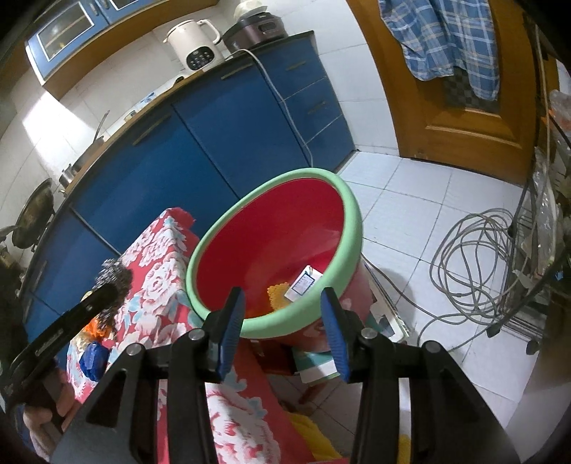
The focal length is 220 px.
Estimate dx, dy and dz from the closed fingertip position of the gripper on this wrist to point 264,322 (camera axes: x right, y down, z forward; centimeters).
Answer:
(-1.9, 4.2, 6.2)

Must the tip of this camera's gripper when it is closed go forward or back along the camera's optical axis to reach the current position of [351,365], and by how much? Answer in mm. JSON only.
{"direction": "back", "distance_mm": 65}

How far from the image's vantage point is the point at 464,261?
0.563 meters

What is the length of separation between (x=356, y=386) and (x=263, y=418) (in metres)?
0.500

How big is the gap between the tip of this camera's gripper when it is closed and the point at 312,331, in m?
0.143

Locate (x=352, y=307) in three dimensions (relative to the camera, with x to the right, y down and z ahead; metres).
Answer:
(0.093, 0.097, 0.277)

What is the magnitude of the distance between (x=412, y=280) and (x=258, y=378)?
61.5 centimetres

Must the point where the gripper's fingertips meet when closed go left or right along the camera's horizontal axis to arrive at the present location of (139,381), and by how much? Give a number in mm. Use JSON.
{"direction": "left", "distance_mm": 49}

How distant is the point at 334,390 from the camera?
1.741 feet

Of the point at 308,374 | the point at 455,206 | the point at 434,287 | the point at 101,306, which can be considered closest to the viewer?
the point at 101,306

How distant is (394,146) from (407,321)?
0.910 meters

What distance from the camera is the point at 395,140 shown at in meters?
0.985

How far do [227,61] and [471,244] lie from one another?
1.103 m

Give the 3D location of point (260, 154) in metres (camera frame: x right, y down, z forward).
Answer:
(-0.096, -0.329, 0.833)

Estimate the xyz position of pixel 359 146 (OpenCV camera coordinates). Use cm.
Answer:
(45.4, -54.2, 118.8)

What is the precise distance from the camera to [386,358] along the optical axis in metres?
0.061

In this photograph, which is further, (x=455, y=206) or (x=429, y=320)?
(x=455, y=206)

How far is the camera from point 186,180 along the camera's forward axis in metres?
0.682

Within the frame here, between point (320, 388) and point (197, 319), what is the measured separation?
504 millimetres

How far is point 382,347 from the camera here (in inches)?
2.60

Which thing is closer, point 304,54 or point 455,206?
point 455,206

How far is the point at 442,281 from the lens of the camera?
0.571 metres

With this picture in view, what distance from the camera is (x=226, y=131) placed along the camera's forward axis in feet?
2.336

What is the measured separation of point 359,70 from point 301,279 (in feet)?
3.254

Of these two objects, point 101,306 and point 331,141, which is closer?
point 101,306

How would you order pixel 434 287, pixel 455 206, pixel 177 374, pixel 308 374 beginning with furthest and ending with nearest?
pixel 455 206, pixel 434 287, pixel 308 374, pixel 177 374
